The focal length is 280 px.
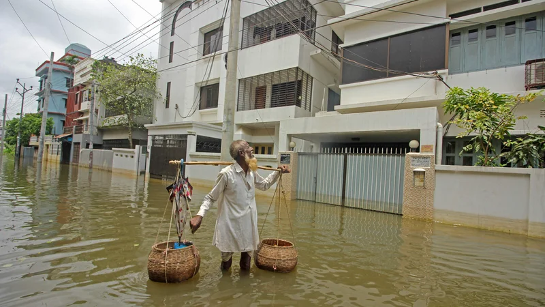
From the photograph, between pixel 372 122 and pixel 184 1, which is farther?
pixel 184 1

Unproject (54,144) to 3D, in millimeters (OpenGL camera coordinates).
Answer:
(-26796, 1048, -34438)

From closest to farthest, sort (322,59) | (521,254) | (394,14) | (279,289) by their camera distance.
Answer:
(279,289)
(521,254)
(394,14)
(322,59)

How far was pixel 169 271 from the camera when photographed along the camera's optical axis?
10.1 ft

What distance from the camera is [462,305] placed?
120 inches

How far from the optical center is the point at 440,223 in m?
7.80

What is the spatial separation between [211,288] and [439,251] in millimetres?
4242

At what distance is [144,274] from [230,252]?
3.62ft

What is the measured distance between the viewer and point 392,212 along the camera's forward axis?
8.84 meters

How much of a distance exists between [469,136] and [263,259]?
32.4ft

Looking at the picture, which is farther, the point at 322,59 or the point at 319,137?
the point at 322,59

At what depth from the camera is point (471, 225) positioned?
24.3ft

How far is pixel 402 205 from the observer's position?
8.50 metres

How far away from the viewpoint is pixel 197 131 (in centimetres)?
1587

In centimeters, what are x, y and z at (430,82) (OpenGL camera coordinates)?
(575, 258, -1016)

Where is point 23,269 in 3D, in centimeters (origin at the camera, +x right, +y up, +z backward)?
(-304, -142, -341)

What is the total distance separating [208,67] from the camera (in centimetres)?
1816

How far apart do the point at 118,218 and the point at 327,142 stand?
10247 mm

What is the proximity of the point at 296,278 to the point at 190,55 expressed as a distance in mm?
19347

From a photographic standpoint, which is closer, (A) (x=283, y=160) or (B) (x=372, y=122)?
(B) (x=372, y=122)

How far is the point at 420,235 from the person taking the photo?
6320mm

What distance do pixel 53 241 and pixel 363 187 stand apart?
826 centimetres

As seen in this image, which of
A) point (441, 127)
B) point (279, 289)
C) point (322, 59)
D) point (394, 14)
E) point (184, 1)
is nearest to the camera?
point (279, 289)
